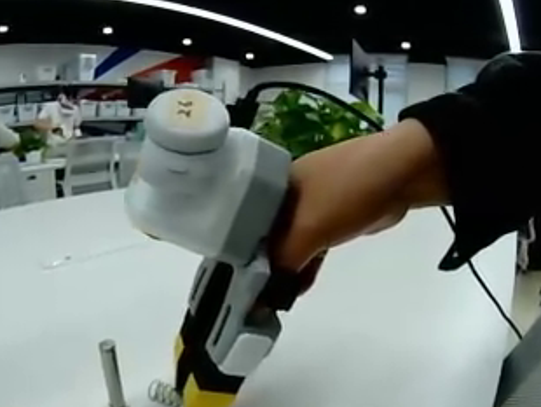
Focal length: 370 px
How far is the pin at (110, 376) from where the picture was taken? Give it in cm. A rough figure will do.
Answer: roughly 21 cm
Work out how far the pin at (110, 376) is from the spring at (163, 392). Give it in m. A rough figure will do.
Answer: roughly 0.05 m
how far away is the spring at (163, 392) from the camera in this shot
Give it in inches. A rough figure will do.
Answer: roughly 10 in
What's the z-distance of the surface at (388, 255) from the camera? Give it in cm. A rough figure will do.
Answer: roughly 65 cm
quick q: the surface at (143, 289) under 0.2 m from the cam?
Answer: no
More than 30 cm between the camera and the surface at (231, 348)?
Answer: no
